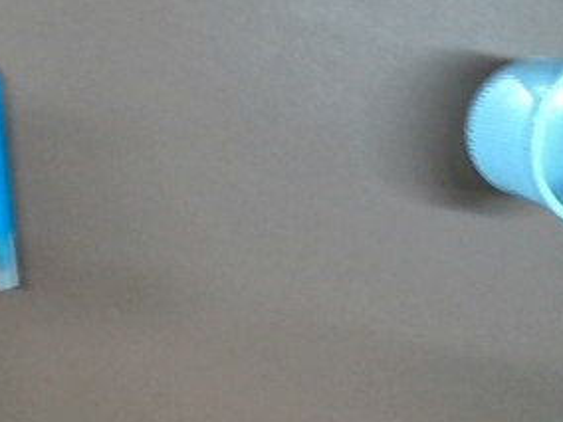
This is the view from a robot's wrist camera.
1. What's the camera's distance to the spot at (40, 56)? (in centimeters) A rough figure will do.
43
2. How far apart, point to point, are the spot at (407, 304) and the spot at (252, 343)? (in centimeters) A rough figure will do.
10
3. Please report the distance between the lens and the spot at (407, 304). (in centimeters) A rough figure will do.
49
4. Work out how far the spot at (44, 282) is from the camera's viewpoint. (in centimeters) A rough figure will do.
45
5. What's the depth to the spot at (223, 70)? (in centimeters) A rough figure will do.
44
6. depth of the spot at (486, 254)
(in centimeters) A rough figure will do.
49
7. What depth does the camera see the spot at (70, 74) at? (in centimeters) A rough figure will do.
43
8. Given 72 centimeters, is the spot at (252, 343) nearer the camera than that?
Yes.
